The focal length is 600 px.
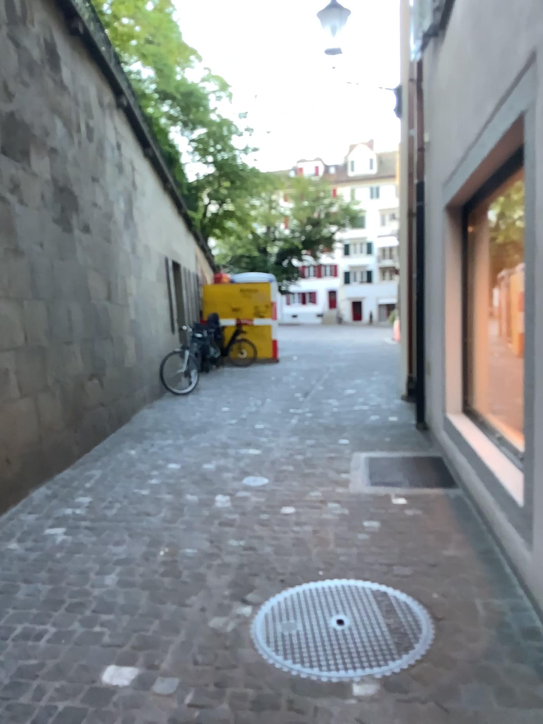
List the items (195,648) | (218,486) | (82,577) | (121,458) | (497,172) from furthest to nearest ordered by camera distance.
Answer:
(121,458) > (218,486) > (497,172) > (82,577) > (195,648)

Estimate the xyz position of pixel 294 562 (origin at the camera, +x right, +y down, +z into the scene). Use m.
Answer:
(0.12, 1.04, 2.98)

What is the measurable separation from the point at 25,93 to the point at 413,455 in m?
4.10

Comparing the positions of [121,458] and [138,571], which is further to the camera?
[121,458]

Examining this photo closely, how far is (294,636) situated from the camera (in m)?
2.31

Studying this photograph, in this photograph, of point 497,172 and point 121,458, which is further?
point 121,458

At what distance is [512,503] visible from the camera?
2.90 meters

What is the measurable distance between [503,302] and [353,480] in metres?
1.61

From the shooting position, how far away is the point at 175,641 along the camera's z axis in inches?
91.0

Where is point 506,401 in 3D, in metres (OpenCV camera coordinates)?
(1.40, 0.28, 3.55)

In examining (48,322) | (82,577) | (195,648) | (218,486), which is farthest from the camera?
(48,322)

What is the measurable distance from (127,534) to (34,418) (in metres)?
1.39

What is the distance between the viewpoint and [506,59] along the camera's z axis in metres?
2.68

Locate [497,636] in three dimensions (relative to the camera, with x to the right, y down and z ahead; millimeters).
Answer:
(856, 1062, 2244)

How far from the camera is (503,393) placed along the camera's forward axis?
3602 millimetres

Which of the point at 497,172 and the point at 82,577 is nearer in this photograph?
the point at 82,577

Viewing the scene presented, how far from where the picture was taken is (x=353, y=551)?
121 inches

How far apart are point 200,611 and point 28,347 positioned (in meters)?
2.54

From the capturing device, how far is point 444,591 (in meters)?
2.60

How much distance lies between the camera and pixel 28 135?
440cm

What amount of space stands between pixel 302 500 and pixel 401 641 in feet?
5.57

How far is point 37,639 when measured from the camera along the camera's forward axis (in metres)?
2.31

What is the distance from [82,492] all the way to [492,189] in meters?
3.32
